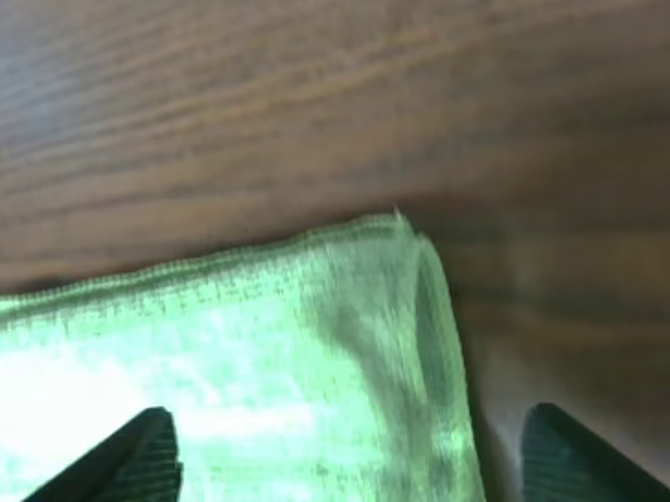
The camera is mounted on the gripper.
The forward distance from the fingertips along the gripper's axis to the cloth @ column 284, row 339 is 0.067 meters.
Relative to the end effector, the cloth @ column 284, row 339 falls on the left.
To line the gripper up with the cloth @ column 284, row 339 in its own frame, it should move 0.016 meters left and 0.025 meters down.
